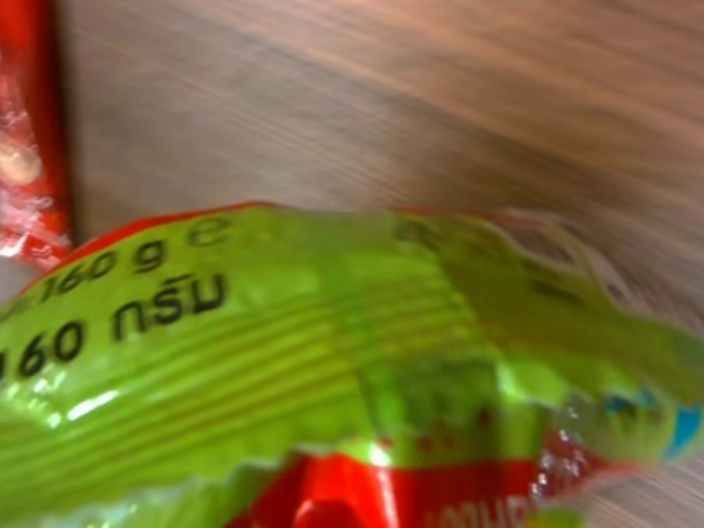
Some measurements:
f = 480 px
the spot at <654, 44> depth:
7.8 cm
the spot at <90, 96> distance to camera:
12.7 cm
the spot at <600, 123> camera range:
8.7 cm
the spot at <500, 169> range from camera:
9.8 cm
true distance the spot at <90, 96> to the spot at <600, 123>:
12.6 cm
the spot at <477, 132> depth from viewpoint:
9.5 cm
